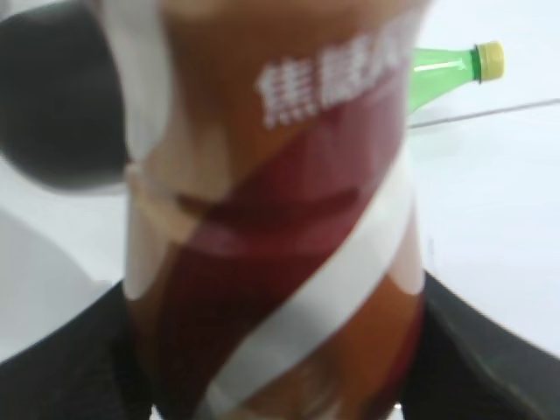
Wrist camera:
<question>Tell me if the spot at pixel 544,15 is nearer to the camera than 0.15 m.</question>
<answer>nope</answer>
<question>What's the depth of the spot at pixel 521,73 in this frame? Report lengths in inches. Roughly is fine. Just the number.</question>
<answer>12</answer>
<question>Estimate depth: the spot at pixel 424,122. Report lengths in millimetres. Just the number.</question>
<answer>294</answer>
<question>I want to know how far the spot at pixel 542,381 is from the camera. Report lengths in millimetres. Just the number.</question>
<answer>64</answer>
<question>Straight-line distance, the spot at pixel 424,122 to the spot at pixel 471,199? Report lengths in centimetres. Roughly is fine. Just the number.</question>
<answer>6</answer>
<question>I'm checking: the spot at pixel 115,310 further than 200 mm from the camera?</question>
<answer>nope</answer>
